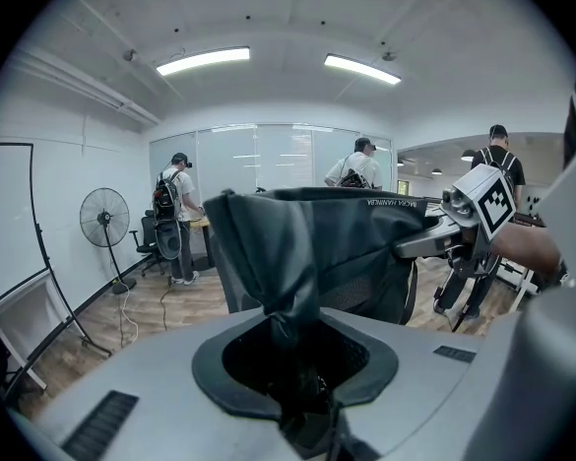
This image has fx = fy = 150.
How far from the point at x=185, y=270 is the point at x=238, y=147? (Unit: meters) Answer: 2.32
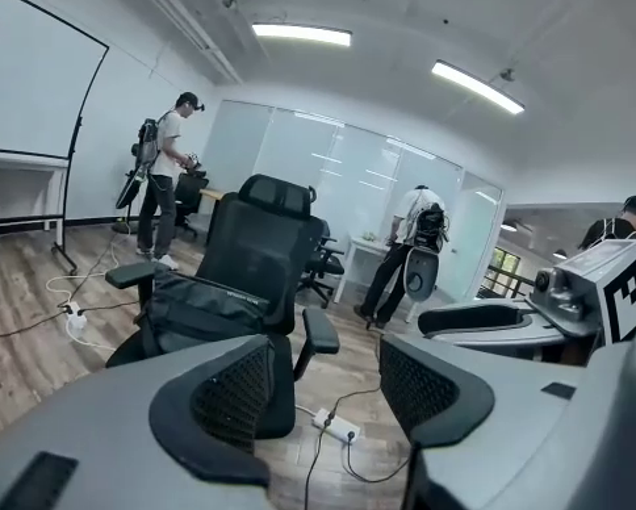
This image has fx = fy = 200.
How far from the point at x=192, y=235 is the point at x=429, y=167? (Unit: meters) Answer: 4.00
